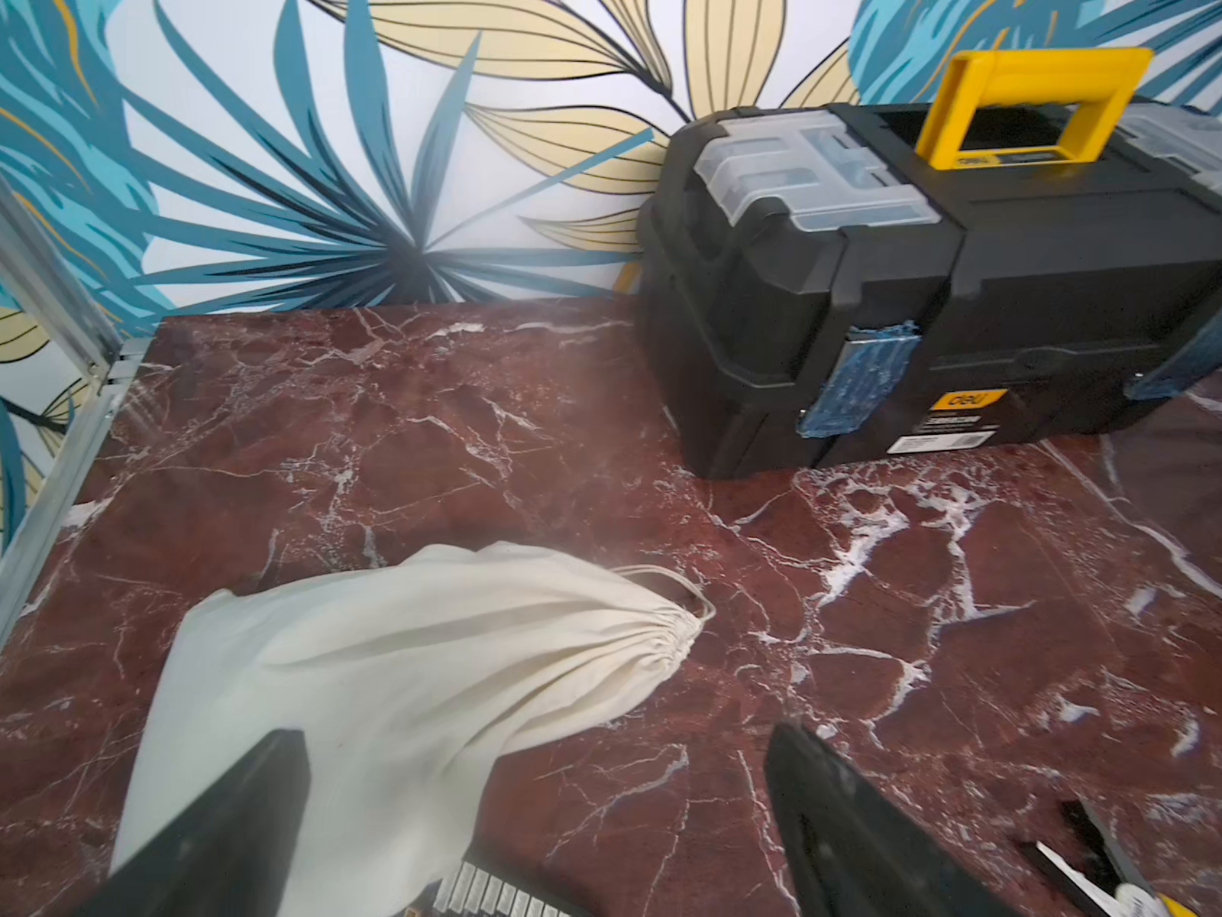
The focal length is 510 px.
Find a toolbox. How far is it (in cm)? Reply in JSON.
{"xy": [981, 269], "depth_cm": 27.7}
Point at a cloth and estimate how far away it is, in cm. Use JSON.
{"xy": [431, 663], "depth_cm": 21.0}
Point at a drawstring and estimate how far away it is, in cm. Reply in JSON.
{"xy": [686, 584], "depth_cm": 35.2}
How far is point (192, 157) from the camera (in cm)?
39.6
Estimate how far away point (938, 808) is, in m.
0.281
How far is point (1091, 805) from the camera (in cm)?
28.4
